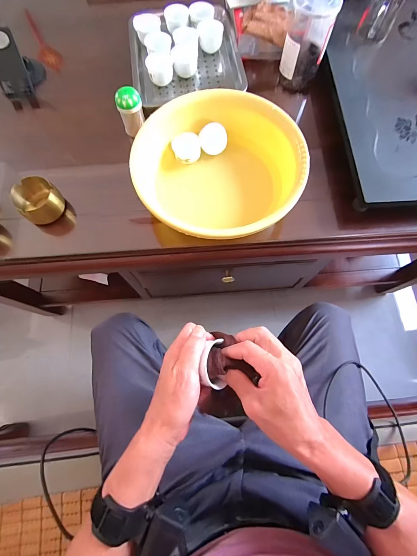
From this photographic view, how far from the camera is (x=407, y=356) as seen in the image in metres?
0.950

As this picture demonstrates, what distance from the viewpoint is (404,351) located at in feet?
3.127

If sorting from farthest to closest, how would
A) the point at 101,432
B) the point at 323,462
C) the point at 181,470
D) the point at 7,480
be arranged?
1. the point at 7,480
2. the point at 101,432
3. the point at 181,470
4. the point at 323,462

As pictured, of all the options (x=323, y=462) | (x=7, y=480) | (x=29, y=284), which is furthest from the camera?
(x=29, y=284)

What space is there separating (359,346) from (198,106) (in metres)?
0.923

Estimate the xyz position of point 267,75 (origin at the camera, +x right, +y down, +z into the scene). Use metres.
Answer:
(0.148, -0.509, 0.698)

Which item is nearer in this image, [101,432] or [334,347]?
[101,432]

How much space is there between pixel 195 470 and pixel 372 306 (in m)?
0.858

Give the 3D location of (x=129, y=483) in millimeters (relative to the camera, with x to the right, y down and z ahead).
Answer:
(-79, 206, 278)

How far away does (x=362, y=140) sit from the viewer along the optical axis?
1.692 ft

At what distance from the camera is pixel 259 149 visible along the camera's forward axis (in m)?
0.535

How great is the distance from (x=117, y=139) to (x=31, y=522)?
848mm

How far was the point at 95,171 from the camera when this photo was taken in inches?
29.76

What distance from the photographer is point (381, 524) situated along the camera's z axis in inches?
10.62

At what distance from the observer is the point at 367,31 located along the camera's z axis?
588 mm

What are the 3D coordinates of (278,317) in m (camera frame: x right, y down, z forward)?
(0.256, 0.146, 1.013)

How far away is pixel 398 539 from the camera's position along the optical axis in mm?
274

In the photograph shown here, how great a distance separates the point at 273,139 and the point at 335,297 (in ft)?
2.262

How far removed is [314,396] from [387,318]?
668 mm

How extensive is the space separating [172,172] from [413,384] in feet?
3.319

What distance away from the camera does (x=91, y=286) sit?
840 mm
